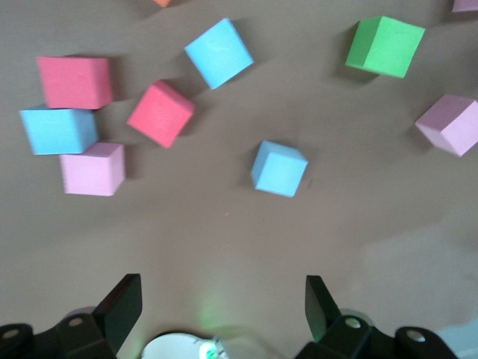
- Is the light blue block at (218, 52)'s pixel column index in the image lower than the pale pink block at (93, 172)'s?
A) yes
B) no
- B)
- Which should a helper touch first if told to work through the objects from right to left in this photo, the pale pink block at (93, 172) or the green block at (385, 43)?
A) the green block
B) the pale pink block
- A)
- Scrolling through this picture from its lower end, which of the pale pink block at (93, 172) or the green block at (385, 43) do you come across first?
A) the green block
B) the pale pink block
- B)
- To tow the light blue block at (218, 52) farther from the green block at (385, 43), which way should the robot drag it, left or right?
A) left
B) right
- A)
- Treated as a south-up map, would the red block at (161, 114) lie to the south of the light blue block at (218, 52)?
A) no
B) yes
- A)
